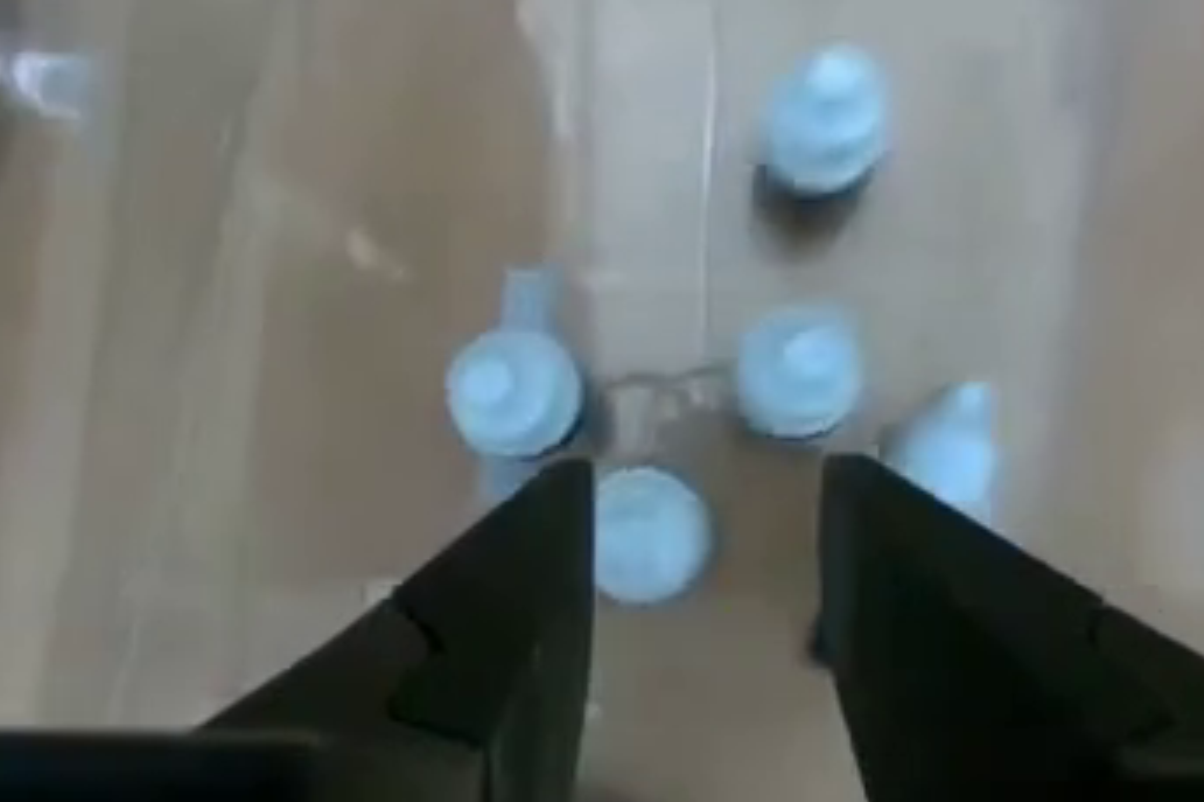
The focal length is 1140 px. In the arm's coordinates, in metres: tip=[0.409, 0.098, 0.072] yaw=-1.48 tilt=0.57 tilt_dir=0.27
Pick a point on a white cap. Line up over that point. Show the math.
White cap: at (642, 541)
Going straight down, the gripper lands at: (724, 518)
Gap right in the picture ≈ -0.010 m
Gap up in the picture ≈ -0.004 m
Picture right, in the arm's axes = (cos(yaw), sin(yaw)) = (cos(-1.48), sin(-1.48)) = (0.091, -0.996)
Picture up, in the arm's axes = (-sin(yaw), cos(yaw)) = (0.996, 0.091)
Move = gap right × picture right + gap up × picture up = -0.010 × (0.091, -0.996) + (-0.004) × (0.996, 0.091) = (-0.005, 0.010) m
New position = tip + move = (0.409, 0.098) + (-0.005, 0.010) = (0.404, 0.108) m
Length of the move = √((-0.005)² + 0.010²) = 0.011 m
Lined up already (within 0.02 m)? 0.011 < 0.02, so yes
